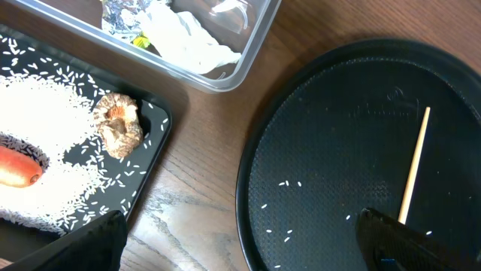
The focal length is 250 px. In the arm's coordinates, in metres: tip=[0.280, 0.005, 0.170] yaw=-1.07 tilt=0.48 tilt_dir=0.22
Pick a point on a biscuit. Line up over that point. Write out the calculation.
Biscuit: pixel (119, 129)
Spot straight below the gripper: (218, 166)
Offset right in the image: about -0.099 m
Offset up in the image: about 0.039 m
Image right, in the arm's axes = (cos(yaw), sin(yaw)) = (cos(-1.07), sin(-1.07)) = (0.480, -0.877)
Image up, in the arm's axes = (-sin(yaw), cos(yaw)) = (0.877, 0.480)
Move = offset right * image right + offset up * image up = -0.099 * (0.480, -0.877) + 0.039 * (0.877, 0.480) = (-0.013, 0.106) m
Target = tip + move = (0.280, 0.005) + (-0.013, 0.106) = (0.267, 0.111) m
Length of the move = sqrt((-0.013)^2 + 0.106^2) = 0.107 m
Lined up already (within 0.02 m)? 0.107 >= 0.02, so no
